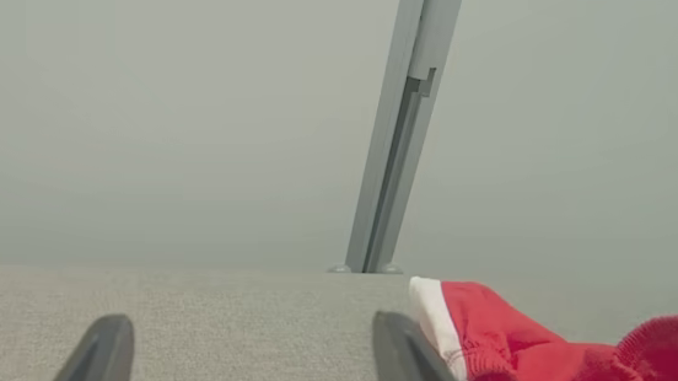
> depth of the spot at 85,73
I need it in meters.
From the viewpoint of this photo, the spot at 85,73 is 0.634 m away.
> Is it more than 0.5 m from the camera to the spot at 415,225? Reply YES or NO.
YES
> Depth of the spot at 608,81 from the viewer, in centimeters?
The range from the camera to the spot at 608,81 is 83.8 cm.
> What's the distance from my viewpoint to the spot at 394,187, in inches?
In camera coordinates, the spot at 394,187 has a depth of 31.9 in.
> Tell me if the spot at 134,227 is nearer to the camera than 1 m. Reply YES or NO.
YES
